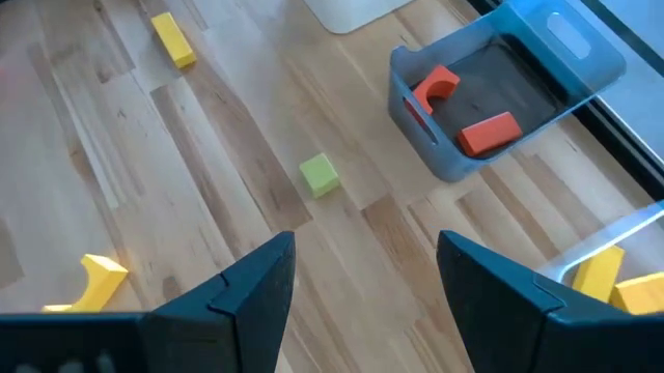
If the gripper wants to steer clear of the red block located at [488, 135], which way should it move laterally?
left
Between the yellow block located at [598, 269] and the green cube located at [316, 169], which object is the farther one from the gripper's fingertips?
the yellow block
In the image, going from the red block located at [488, 135] to the yellow block located at [598, 269], is the direction up or down?
down
